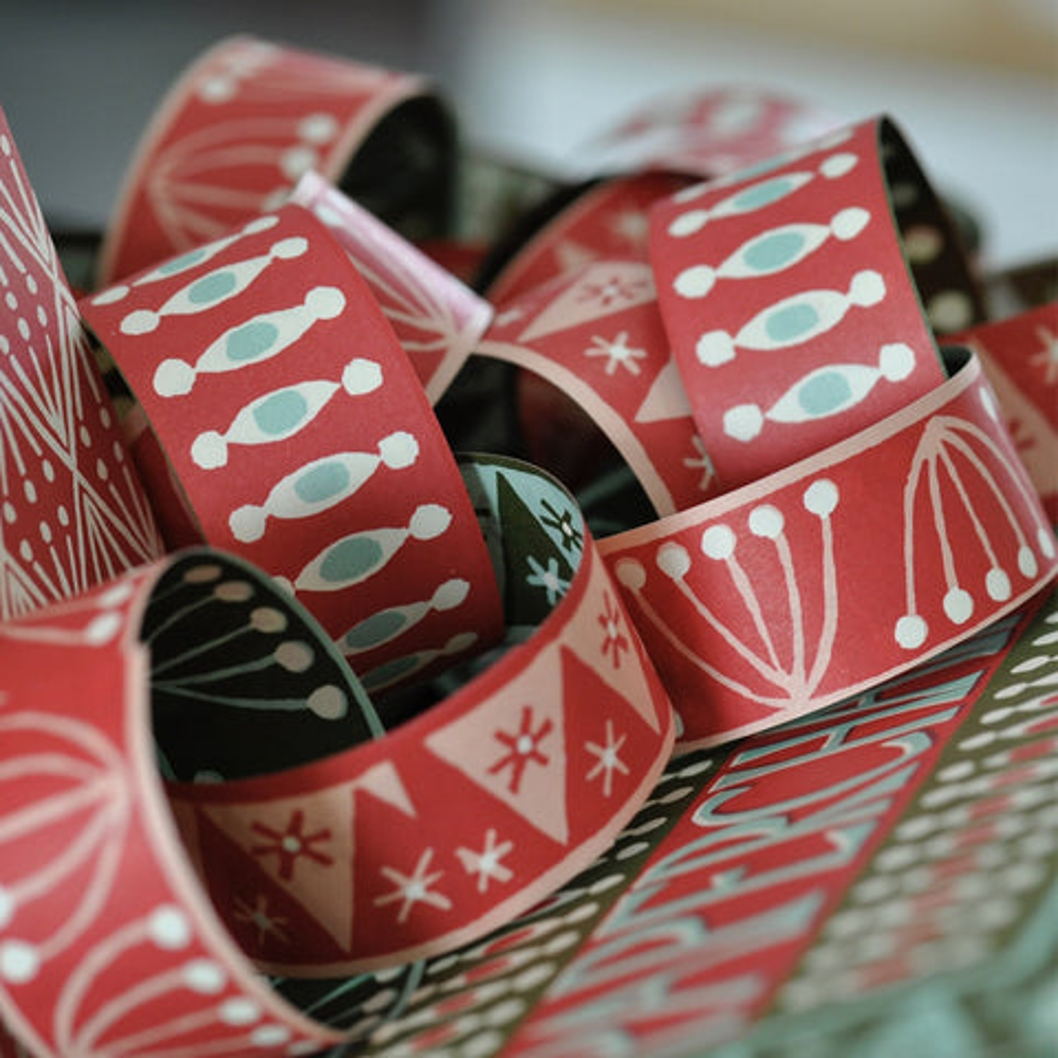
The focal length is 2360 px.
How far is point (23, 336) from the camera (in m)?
0.35
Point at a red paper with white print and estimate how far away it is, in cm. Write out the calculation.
Pixel: (303, 435)
Edges: (175, 258), (461, 651)
Size in pixels = sqrt((461 - 175)^2 + (651 - 258)^2) = 486 px
Real size ≈ 7.5 cm
Depth = focal length * real size / size in pixels = 2360 * 7.5 / 486 = 36.4 cm
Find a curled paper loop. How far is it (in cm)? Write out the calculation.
Pixel: (444, 772)
Edges: (245, 948), (624, 613)
Size in pixels = sqrt((624 - 245)^2 + (948 - 613)^2) = 506 px
Real size ≈ 7.0 cm
Depth = focal length * real size / size in pixels = 2360 * 7.0 / 506 = 32.6 cm
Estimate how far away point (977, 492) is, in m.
0.37
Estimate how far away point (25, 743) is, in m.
0.30
